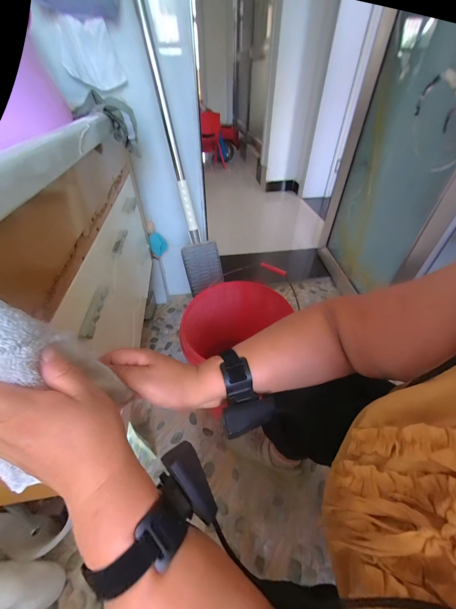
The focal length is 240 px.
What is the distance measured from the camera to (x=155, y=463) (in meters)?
0.73

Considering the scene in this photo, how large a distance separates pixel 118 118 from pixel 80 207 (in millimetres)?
332

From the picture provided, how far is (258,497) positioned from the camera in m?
0.68

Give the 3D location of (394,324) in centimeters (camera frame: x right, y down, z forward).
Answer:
(17.4, 2.0, 25.5)

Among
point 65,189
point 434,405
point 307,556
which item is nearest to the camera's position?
point 434,405

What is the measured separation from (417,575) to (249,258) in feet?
4.89

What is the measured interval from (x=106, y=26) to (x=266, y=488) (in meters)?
1.34

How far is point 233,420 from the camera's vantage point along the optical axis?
11.30 inches

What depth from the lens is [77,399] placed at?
202mm

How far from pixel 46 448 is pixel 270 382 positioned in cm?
23.8

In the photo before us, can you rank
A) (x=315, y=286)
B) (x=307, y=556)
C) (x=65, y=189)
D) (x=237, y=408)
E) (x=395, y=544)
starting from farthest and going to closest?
(x=315, y=286), (x=65, y=189), (x=307, y=556), (x=237, y=408), (x=395, y=544)

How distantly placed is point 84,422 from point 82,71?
3.103ft

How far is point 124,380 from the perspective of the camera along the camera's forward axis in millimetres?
289

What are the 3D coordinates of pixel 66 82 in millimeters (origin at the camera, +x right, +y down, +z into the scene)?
(-468, -645, 712)

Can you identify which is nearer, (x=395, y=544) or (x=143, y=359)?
(x=395, y=544)

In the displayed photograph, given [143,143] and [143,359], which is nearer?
[143,359]

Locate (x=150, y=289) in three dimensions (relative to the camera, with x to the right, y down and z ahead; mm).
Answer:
(-364, -69, 1156)

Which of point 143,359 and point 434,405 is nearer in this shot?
point 434,405

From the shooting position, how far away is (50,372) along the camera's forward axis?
20.3cm

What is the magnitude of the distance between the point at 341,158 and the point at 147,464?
2274 millimetres

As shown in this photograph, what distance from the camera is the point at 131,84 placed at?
754 millimetres

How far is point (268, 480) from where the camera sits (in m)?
0.70

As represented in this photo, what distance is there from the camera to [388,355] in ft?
0.84
